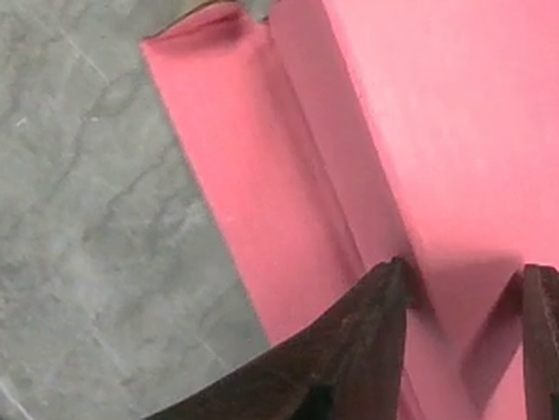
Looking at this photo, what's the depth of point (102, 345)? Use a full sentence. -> Looking through the camera, point (102, 345) is about 0.20 m away.
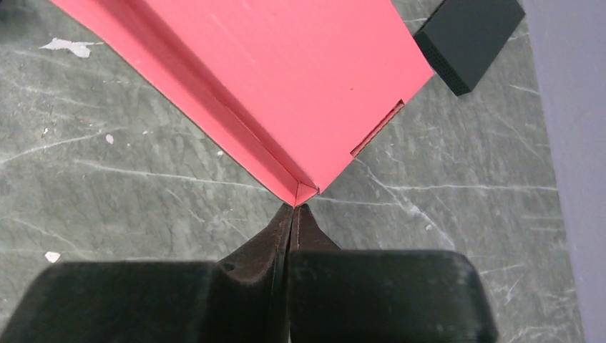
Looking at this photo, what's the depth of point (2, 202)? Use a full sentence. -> Looking through the camera, point (2, 202) is about 0.25 m away.
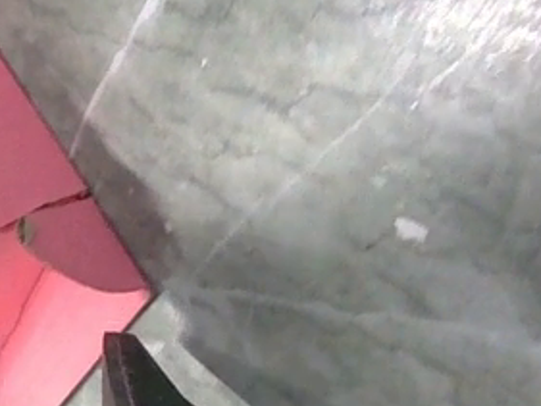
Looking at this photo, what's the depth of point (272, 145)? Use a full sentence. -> Looking through the camera, point (272, 145) is about 0.12 m away.
